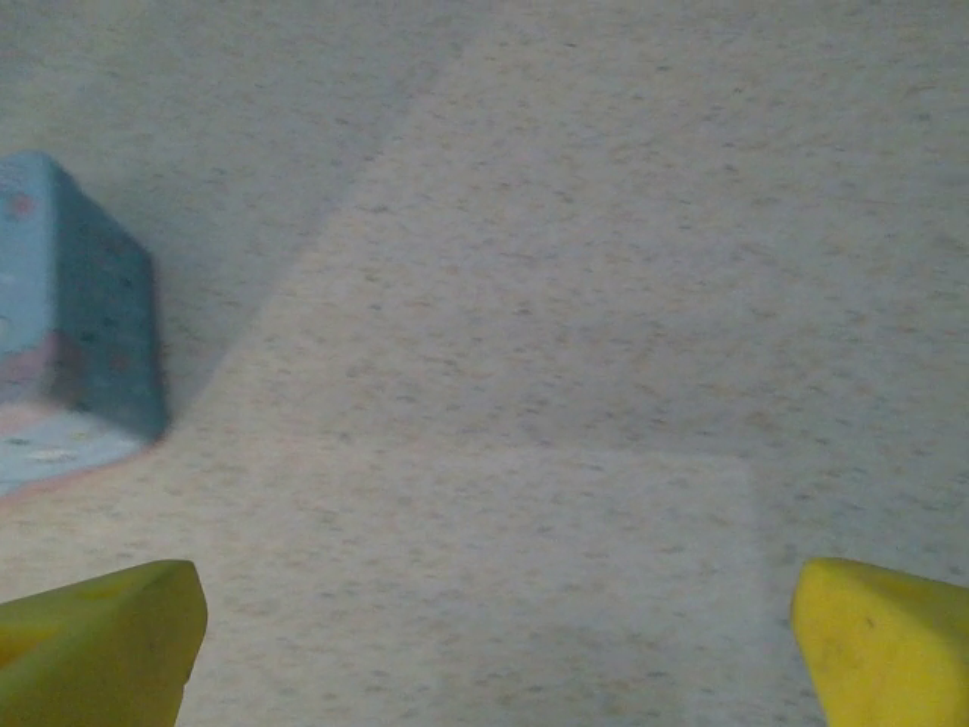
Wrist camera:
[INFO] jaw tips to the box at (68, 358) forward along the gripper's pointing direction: 13.8 centimetres
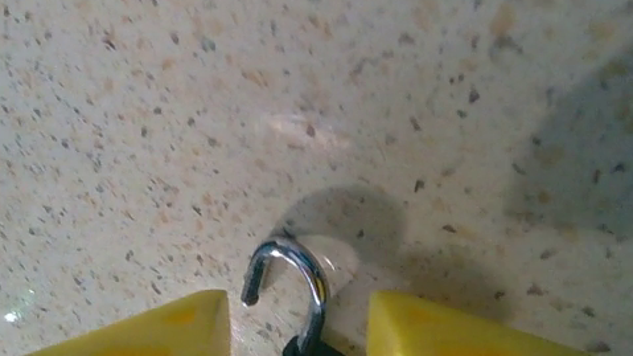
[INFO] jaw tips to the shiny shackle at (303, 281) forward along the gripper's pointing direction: 1.8 centimetres
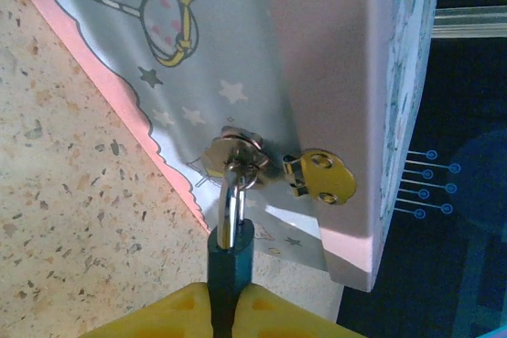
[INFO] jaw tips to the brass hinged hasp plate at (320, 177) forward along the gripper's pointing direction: 0.7 centimetres
